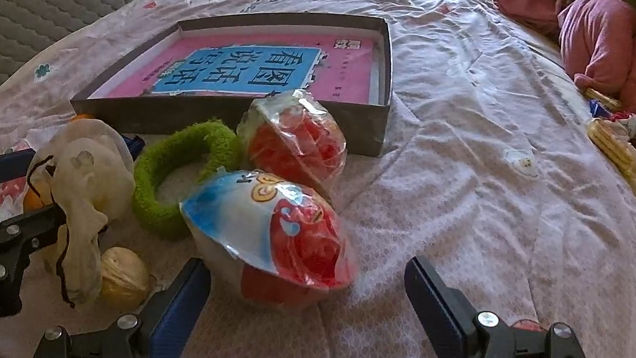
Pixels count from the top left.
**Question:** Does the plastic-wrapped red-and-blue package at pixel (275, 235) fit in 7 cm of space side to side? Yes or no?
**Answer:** Yes.

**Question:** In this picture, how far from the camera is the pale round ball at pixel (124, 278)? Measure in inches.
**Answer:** 4.3 in.

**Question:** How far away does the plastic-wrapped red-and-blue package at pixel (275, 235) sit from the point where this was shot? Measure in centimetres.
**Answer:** 9.2 cm.

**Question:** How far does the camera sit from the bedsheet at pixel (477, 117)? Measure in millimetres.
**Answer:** 218 mm.

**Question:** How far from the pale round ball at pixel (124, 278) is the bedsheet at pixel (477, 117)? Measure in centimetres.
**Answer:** 27.7 cm.

